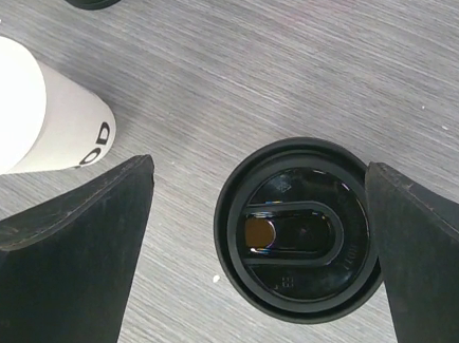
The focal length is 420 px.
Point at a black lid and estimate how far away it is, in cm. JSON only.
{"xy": [292, 218], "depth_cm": 19.1}
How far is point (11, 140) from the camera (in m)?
0.237
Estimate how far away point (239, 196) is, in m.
0.193
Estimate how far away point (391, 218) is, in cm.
11.9
